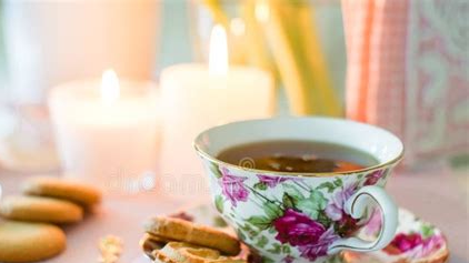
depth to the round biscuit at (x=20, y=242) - 60.2 centimeters.
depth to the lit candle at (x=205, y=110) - 70.6 centimeters.
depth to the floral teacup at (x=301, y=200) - 54.1 centimeters.
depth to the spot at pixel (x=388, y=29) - 70.5 centimeters.
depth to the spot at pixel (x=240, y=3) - 79.9 centimeters.
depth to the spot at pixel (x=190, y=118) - 70.9 centimeters.
